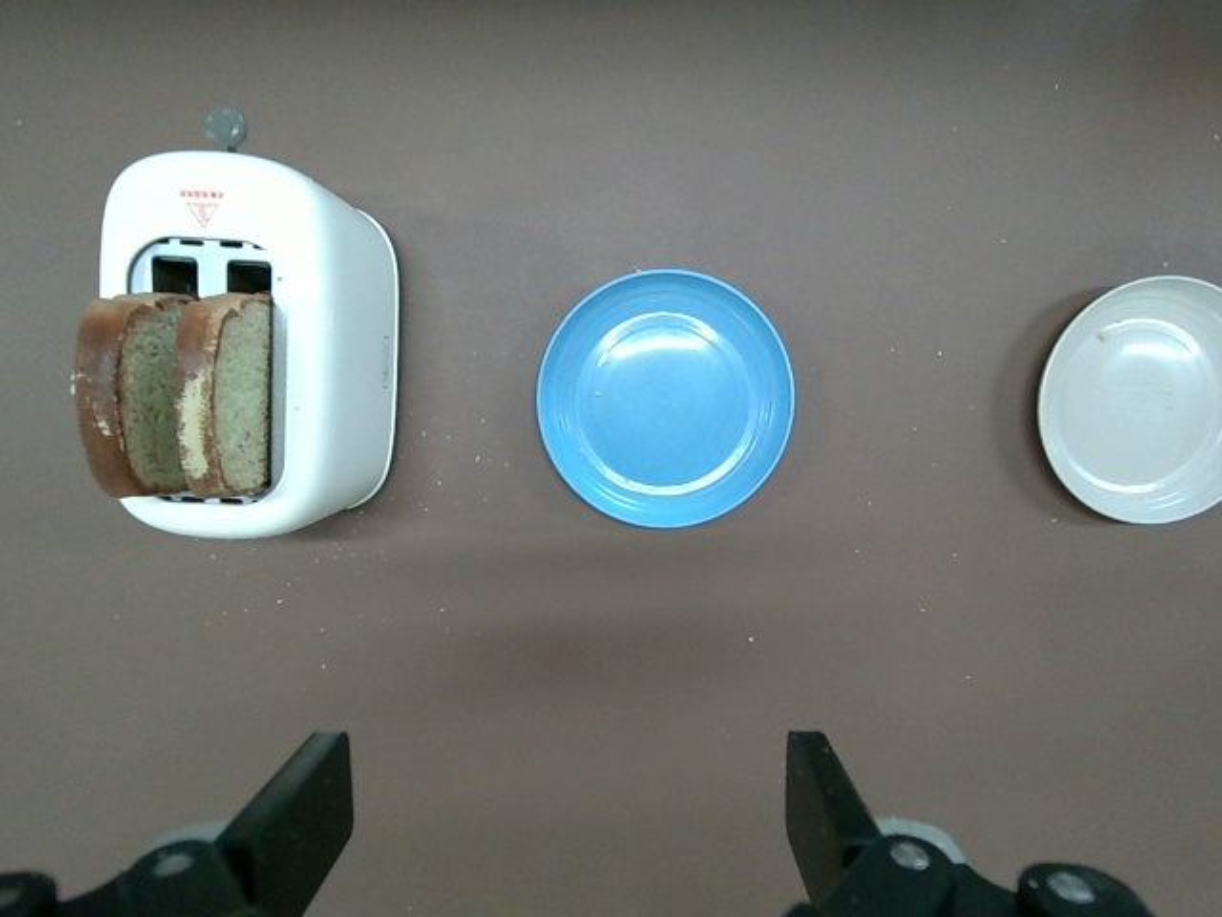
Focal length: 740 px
The slice located at 222,383 is how far from the camera (centimeters)? Digits only.
36.2
Does the blue plate located at 663,377 measure wider than 9.9 cm across? (Y/N)
Y
Now determine: the bread located at 128,333 or the blue plate located at 663,377, which is farther from the camera?
blue plate
